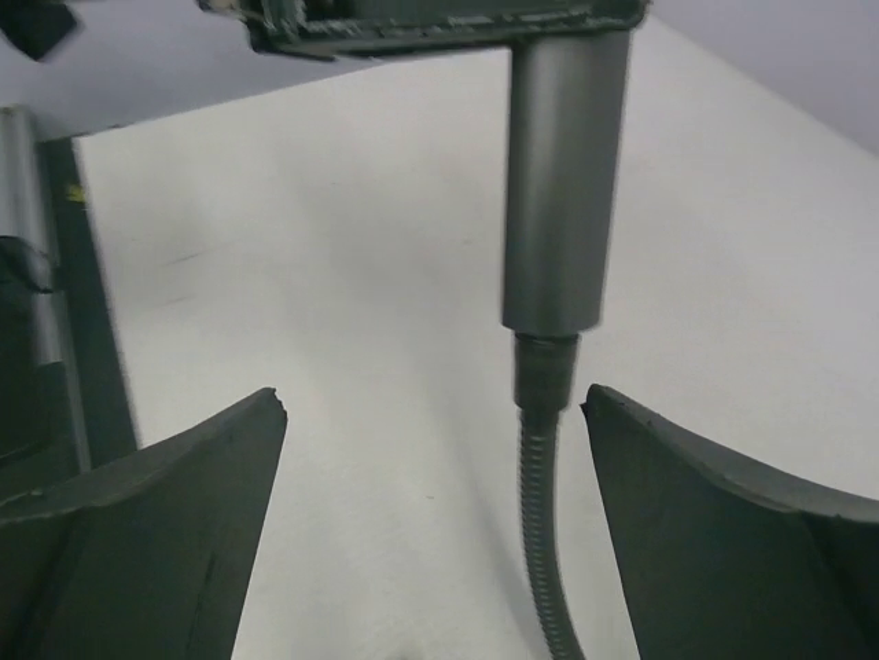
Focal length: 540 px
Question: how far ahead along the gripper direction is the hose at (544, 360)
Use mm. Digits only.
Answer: 19

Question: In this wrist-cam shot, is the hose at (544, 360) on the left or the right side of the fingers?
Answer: right

